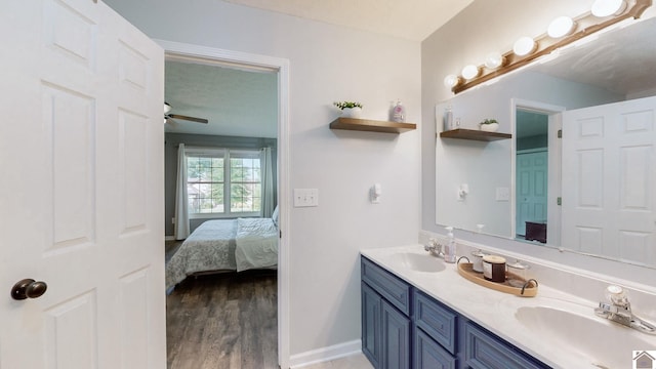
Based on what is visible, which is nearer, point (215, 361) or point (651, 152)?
point (651, 152)

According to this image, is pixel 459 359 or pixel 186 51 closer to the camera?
pixel 459 359

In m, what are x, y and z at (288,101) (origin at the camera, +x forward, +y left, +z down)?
(1.69, 0.27, -0.56)

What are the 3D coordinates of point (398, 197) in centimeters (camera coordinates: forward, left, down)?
(199, -56, 10)

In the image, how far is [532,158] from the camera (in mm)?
1281

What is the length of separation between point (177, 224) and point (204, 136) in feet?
6.53

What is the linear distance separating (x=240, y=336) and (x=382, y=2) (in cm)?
270

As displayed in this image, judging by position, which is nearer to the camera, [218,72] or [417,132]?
[417,132]

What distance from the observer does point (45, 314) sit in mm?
880

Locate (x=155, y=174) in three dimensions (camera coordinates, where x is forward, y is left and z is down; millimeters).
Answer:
(1372, 946, -53)

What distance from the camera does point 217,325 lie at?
88.7 inches

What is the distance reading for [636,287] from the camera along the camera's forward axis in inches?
36.9

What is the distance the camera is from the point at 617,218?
0.99m

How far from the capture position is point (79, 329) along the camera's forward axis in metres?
0.99

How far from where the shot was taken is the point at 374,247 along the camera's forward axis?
192cm

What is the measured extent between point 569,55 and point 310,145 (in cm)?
141

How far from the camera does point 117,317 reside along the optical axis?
115 cm

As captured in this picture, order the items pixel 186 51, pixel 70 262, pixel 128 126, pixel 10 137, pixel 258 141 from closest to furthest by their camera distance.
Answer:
1. pixel 10 137
2. pixel 70 262
3. pixel 128 126
4. pixel 186 51
5. pixel 258 141

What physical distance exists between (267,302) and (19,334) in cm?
205

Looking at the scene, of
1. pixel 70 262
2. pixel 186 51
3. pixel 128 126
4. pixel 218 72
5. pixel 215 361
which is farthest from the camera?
pixel 218 72

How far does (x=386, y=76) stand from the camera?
6.34ft

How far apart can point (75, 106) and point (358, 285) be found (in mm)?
1858

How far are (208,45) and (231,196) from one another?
15.3 feet
